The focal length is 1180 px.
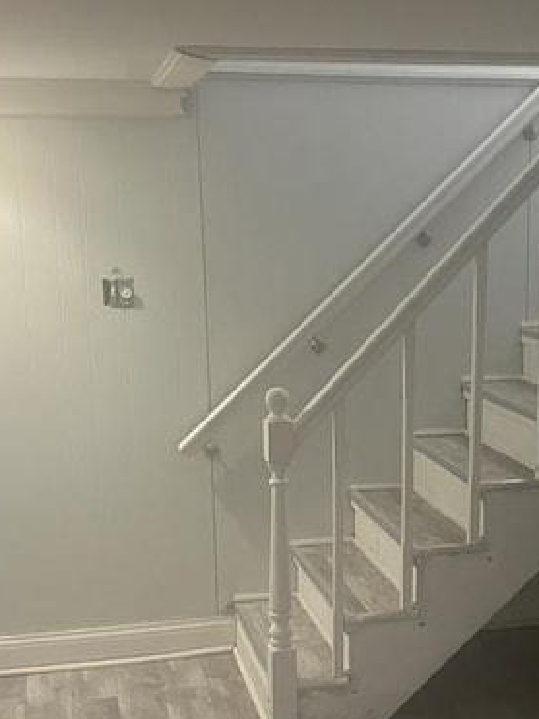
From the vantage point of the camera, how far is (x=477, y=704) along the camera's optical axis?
3.46 m

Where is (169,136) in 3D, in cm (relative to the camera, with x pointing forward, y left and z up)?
(379, 30, 68)

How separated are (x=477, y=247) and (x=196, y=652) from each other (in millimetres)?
1711

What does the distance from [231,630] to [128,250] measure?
1307 mm

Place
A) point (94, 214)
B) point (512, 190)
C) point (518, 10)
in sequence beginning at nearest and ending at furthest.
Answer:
point (518, 10), point (512, 190), point (94, 214)

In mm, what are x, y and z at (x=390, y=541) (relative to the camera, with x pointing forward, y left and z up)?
(3455, -360, -543)

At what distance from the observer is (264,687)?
3.33 meters

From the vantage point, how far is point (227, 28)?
9.15 feet

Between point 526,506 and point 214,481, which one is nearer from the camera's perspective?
point 526,506

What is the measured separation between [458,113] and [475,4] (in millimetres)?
1461

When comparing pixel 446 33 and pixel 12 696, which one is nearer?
pixel 446 33

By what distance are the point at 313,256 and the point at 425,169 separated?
1.55ft

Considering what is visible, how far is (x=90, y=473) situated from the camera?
3.85m

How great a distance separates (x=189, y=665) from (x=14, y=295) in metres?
1.31

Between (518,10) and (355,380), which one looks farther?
(355,380)

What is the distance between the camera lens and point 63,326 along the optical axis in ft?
12.4

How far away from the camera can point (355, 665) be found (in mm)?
3229

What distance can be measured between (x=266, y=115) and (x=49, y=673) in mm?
1931

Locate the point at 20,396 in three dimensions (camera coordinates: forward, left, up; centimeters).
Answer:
(378, 77, -12)

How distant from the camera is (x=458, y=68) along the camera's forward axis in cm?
377

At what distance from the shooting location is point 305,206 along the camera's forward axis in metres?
3.88

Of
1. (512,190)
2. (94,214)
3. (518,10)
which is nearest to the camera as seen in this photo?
(518,10)

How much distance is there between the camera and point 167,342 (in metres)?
3.84
